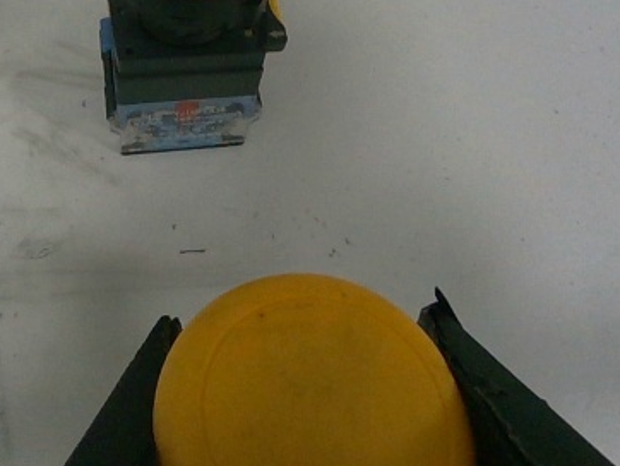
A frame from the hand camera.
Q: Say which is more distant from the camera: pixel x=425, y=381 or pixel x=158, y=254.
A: Pixel x=158, y=254 sits farther back.
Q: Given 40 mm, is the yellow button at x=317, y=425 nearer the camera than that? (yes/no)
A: No.
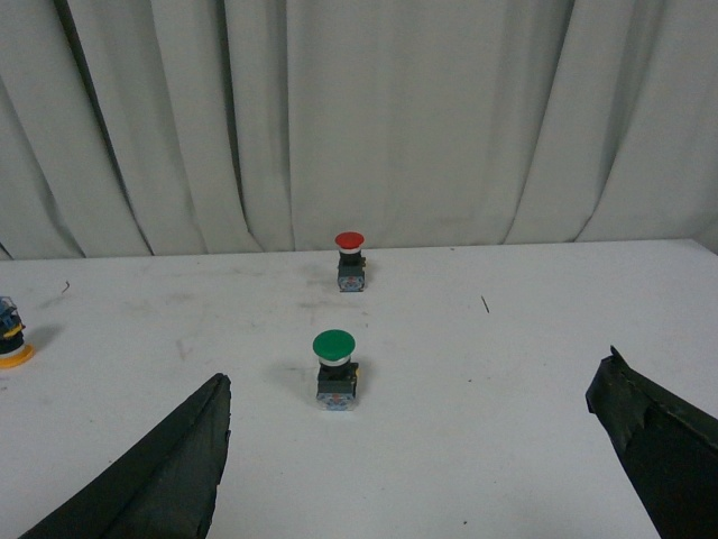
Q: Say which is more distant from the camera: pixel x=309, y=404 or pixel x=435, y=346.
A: Pixel x=435, y=346 sits farther back.
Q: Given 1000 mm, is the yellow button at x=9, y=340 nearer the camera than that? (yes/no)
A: Yes.
